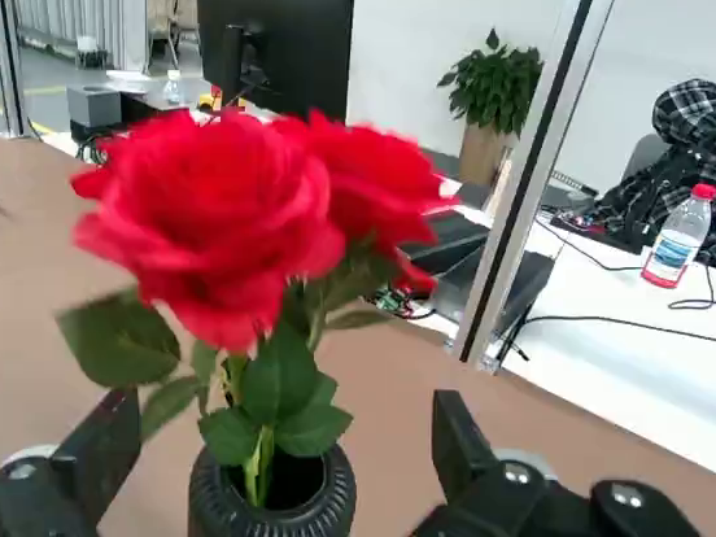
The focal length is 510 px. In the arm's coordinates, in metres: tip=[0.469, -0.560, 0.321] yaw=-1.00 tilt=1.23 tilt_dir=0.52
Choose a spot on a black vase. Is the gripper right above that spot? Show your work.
Black vase: at (311, 492)
Spot straight below the gripper: below the picture
Error right in the picture ≈ 0.021 m
Error up in the picture ≈ 0.051 m
Picture right, in the arm's axes = (cos(yaw), sin(yaw)) = (cos(-1.00), sin(-1.00)) = (0.540, -0.841)
Picture up, in the arm's axes = (-sin(yaw), cos(yaw)) = (0.841, 0.540)
Move = error right × picture right + error up × picture up = 0.021 × (0.540, -0.841) + 0.051 × (0.841, 0.540) = (0.054, 0.010) m
Target = tip + move = (0.469, -0.560) + (0.054, 0.010) = (0.523, -0.550) m
Length of the move = √(0.054² + 0.010²) = 0.055 m
Lined up (within 0.02 m)? 0.055 ≥ 0.02, so no
